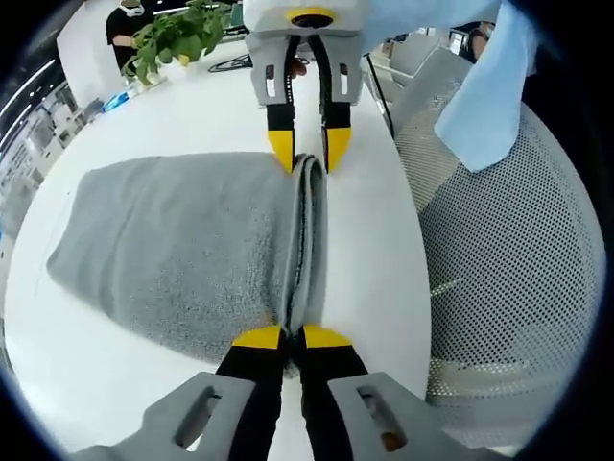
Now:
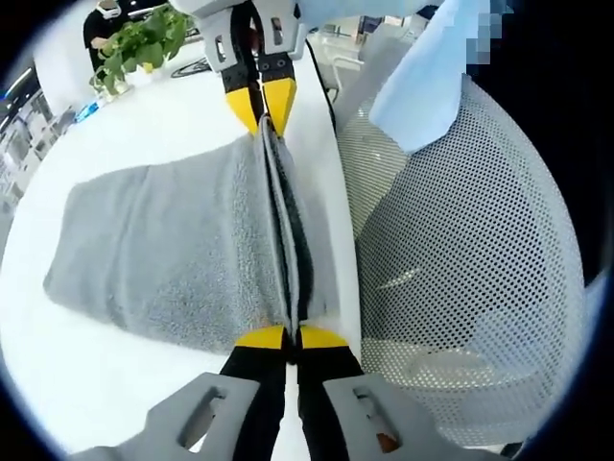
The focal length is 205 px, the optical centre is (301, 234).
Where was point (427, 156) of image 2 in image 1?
[488, 174]
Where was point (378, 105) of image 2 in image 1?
[446, 116]
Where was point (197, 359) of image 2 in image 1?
hidden
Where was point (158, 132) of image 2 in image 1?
[200, 122]
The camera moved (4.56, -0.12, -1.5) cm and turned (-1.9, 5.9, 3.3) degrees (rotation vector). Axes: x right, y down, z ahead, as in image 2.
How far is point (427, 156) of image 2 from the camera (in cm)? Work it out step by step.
Match in image 1: (488, 174)
Lens distortion: too large to triangulate
Estimated depth ≈ 14.9 cm
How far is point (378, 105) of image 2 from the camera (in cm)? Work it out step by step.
Match in image 1: (446, 116)
Lens distortion: too large to triangulate
Estimated depth ≈ 16.3 cm
